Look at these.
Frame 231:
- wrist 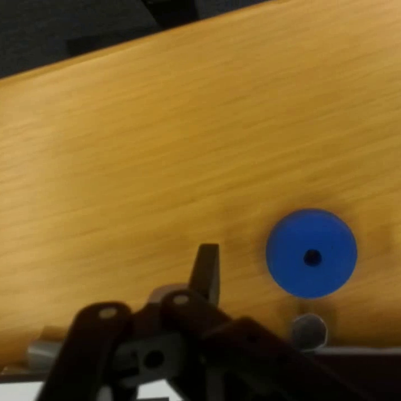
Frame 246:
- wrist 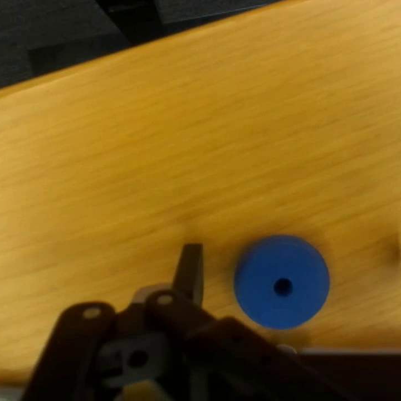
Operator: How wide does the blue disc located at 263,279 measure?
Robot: 3.8 centimetres
